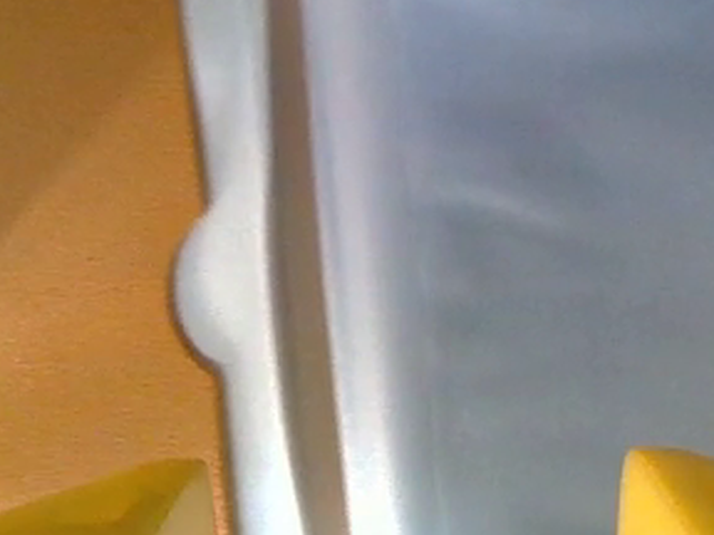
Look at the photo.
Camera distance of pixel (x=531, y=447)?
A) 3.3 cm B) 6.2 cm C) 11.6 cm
C
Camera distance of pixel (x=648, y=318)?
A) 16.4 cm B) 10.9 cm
B
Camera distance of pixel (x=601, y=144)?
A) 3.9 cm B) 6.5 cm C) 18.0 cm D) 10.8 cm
D
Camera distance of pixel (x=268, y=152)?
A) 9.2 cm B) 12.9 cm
B
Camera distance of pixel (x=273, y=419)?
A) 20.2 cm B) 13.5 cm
B
